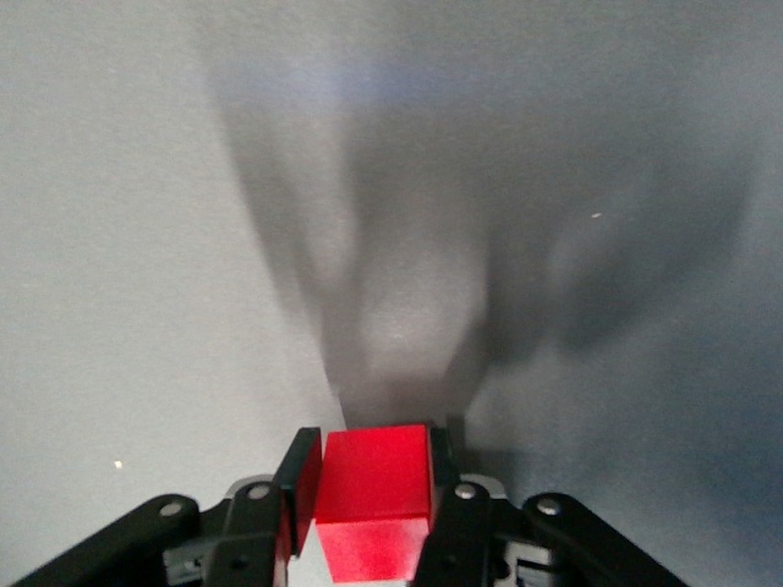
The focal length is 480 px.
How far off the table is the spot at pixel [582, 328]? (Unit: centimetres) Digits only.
0.0

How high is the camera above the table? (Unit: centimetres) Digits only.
12.4

